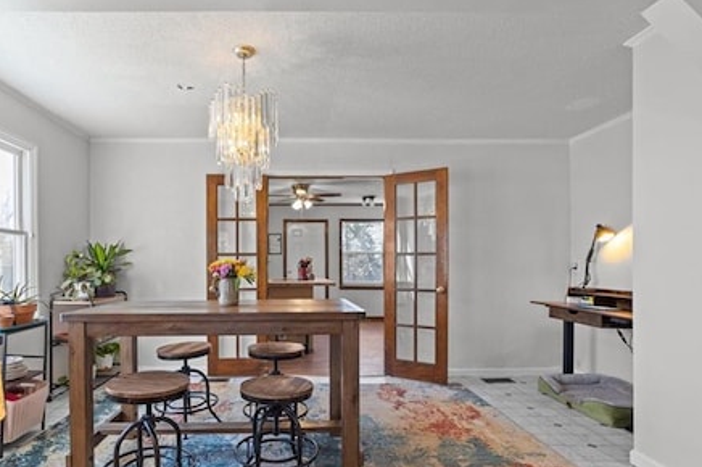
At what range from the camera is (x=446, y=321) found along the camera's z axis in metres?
4.31

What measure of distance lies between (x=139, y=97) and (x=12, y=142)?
111 centimetres

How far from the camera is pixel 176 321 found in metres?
2.10

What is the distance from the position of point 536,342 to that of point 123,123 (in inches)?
190

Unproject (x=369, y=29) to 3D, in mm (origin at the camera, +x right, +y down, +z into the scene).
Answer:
(81, -1156, 2608)

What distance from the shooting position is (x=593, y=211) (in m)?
4.65

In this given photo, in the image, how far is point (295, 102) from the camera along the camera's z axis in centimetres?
368

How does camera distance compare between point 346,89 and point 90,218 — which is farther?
point 90,218

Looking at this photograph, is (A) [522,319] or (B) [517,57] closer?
(B) [517,57]

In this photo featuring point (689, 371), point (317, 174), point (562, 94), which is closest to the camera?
point (689, 371)

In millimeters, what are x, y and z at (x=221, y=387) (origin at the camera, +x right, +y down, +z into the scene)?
(-1250, 1475, 3851)

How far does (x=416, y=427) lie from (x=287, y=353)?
1.11 metres

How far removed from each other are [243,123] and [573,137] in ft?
12.3

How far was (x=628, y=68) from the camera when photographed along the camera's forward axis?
3.34m

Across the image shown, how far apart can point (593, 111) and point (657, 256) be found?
205cm

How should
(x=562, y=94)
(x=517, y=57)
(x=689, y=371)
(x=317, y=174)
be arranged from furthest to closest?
(x=317, y=174) → (x=562, y=94) → (x=517, y=57) → (x=689, y=371)

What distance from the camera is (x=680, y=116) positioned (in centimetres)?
257

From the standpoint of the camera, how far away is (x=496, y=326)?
15.8ft

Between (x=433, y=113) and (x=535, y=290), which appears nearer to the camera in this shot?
(x=433, y=113)

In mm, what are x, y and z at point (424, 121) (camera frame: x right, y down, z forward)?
(658, -1046, 4331)

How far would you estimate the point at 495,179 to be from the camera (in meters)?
4.93

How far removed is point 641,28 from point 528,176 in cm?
229

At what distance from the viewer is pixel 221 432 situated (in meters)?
2.24
